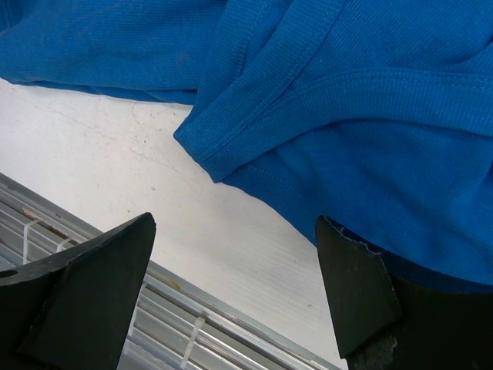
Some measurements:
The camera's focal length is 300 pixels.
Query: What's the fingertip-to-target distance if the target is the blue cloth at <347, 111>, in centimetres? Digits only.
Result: 8.1
